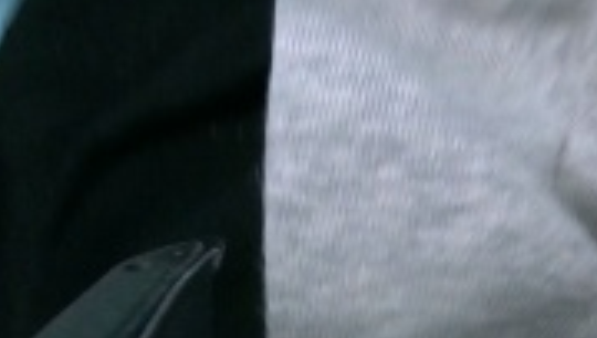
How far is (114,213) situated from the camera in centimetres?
12.3

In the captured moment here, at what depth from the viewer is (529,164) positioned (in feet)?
0.32

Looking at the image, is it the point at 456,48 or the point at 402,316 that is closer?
the point at 402,316

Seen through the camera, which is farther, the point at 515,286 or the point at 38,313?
the point at 38,313

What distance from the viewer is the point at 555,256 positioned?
0.09m

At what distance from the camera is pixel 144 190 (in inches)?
4.82

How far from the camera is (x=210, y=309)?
96mm

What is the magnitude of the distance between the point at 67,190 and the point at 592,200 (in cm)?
8.2

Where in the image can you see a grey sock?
[492, 270]

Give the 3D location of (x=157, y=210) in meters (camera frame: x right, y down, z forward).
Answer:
(-0.022, 0.007, 0.120)

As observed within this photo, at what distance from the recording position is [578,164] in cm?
9.6

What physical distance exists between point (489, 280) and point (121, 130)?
6.5 centimetres

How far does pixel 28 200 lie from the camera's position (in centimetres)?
12.6

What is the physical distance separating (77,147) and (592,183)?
81 mm

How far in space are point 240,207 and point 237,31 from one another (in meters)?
0.03

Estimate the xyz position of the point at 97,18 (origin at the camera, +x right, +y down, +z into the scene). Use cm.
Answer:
(-3.3, -2.5, 13.1)

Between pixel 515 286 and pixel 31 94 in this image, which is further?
pixel 31 94

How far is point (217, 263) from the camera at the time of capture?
0.324ft
